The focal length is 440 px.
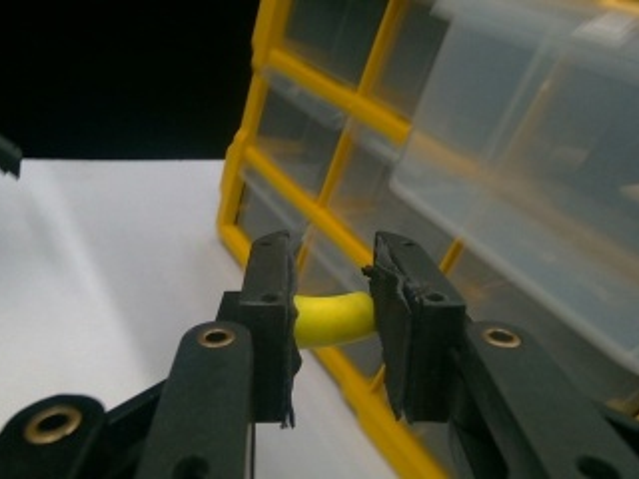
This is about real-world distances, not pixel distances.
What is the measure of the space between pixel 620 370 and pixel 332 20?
29.6 cm

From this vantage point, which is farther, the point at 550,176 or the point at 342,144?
the point at 342,144

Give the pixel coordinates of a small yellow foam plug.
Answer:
(332,318)

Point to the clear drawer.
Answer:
(562, 188)

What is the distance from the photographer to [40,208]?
0.436m

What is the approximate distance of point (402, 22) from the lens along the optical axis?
11.25 inches

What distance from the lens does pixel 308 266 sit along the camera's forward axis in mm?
390

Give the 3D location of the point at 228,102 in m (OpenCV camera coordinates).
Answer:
(-0.234, -0.351, 1.100)

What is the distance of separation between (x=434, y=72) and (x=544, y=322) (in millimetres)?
154

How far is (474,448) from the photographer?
6.9 cm

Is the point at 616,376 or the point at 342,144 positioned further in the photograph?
the point at 342,144

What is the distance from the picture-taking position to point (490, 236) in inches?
6.24

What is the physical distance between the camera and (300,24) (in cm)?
36.7

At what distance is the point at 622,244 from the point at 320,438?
0.846ft

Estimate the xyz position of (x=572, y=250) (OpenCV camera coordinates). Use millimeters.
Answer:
(79, 3, 140)

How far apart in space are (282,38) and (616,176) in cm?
32.4

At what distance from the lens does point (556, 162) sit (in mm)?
140

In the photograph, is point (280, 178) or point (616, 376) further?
point (280, 178)

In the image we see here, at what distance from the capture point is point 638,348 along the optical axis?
0.129m
